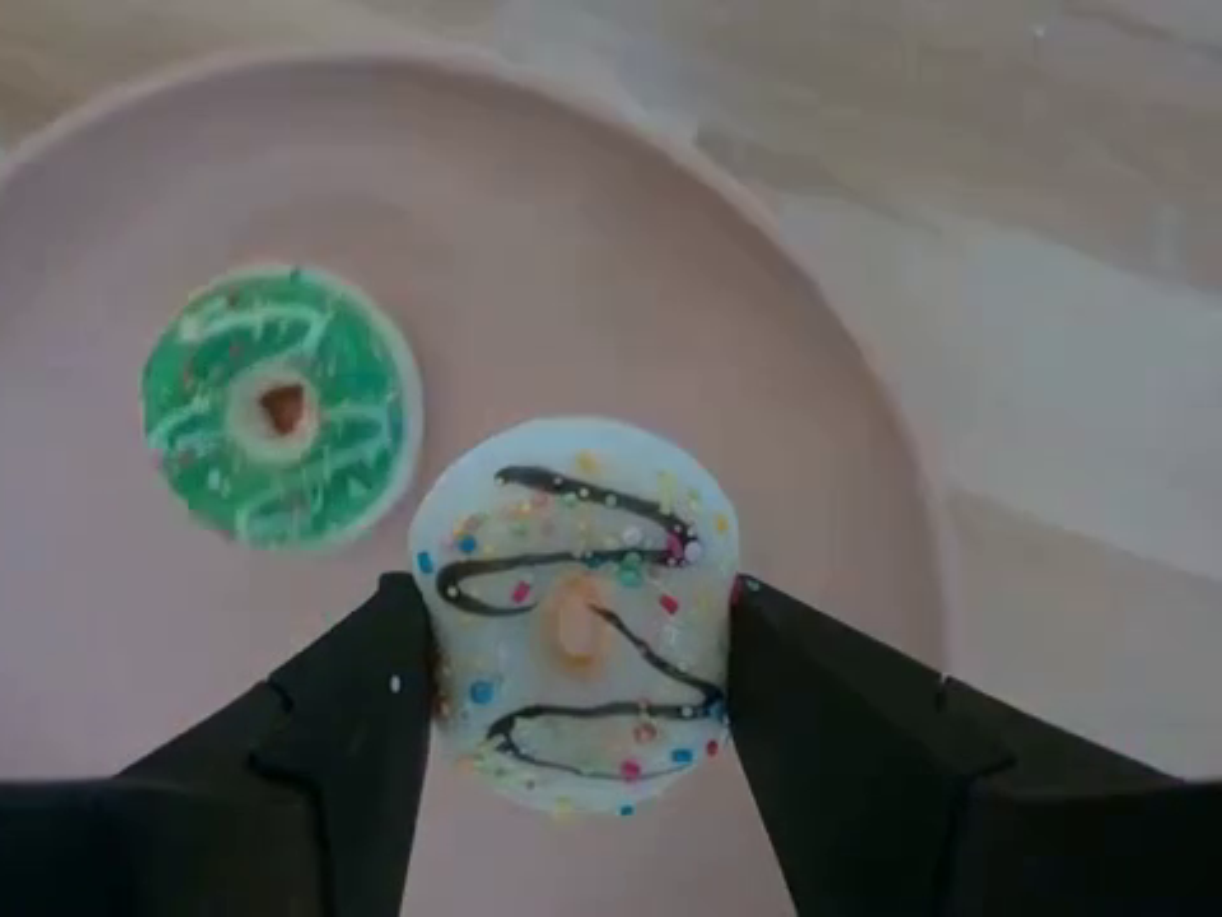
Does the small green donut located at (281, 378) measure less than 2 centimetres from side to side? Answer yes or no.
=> No.
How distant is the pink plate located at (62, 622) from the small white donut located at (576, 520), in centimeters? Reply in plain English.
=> It's about 12.3 centimetres.
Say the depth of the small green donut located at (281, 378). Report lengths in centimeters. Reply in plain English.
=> 13.6 centimetres, roughly.
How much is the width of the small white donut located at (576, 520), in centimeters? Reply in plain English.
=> 3.5 centimetres wide.
